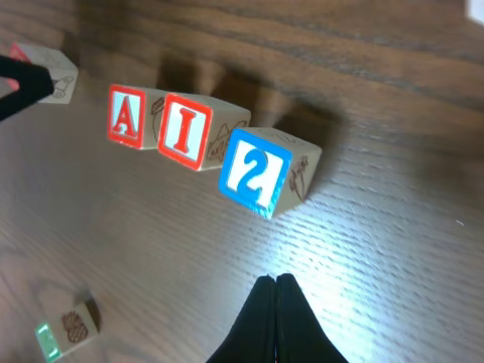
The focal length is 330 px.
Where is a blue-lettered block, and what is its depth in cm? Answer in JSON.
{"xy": [270, 161], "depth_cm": 12.8}
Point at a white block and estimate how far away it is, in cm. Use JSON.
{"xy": [39, 55], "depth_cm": 22.4}
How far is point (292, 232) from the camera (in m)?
0.162
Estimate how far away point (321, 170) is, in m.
0.150
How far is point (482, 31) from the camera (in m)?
0.113
